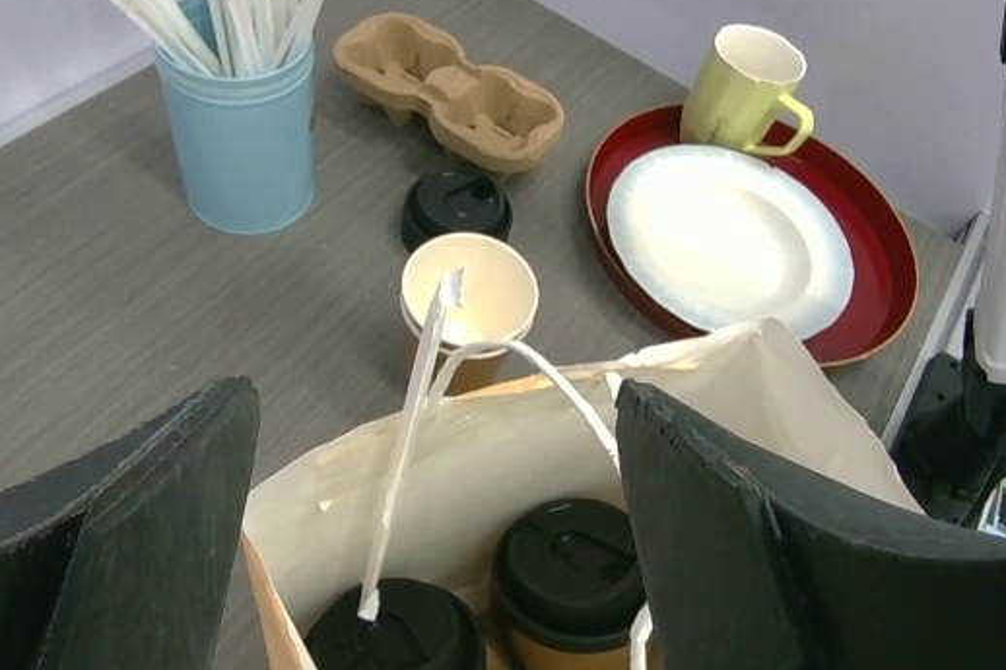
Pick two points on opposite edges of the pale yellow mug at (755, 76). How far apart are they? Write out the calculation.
True span ≈ 10.8 cm
Edge pixels: (742, 150), (765, 29)
Apparent span = √((765 − 742)² + (150 − 29)²) = 123 px
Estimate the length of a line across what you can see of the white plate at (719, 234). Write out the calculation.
True span ≈ 20.8 cm
Edge pixels: (608, 228), (849, 251)
Apparent span = √((849 − 608)² + (251 − 228)²) = 242 px
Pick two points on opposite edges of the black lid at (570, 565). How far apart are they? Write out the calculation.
True span ≈ 7.6 cm
Edge pixels: (570, 500), (570, 651)
Apparent span = 651 − 500 = 151 px
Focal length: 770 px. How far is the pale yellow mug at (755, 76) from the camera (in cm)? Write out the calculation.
Depth = focal length × true span / apparent span = 770 × 10.8 / 123 = 67.6 cm
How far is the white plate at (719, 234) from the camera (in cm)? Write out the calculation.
Depth = focal length × true span / apparent span = 770 × 20.8 / 242 = 66.2 cm
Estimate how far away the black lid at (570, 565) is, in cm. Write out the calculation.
Depth = focal length × true span / apparent span = 770 × 7.6 / 151 = 38.8 cm
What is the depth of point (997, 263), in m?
0.42
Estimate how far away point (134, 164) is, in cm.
64.1
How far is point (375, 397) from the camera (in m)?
0.55
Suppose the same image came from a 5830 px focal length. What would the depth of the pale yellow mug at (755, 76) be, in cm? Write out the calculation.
Depth = focal length × true span / apparent span = 5830 × 10.8 / 123 = 511.9 cm
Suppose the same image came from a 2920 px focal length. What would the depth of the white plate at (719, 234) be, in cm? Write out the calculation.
Depth = focal length × true span / apparent span = 2920 × 20.8 / 242 = 251.0 cm
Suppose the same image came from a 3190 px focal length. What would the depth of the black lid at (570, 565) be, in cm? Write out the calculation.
Depth = focal length × true span / apparent span = 3190 × 7.6 / 151 = 160.6 cm
